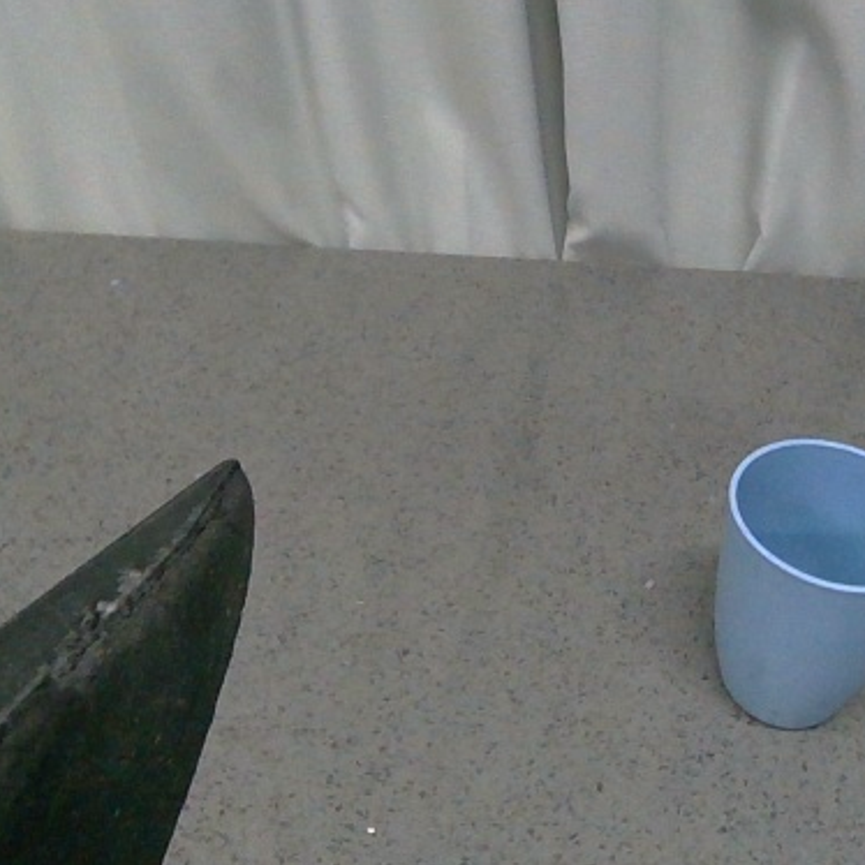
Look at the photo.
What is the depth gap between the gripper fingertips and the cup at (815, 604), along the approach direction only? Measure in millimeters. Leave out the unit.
148

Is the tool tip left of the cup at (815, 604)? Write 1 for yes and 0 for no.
1

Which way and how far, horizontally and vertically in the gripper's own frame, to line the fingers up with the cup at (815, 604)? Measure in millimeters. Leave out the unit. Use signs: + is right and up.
(82, -175)

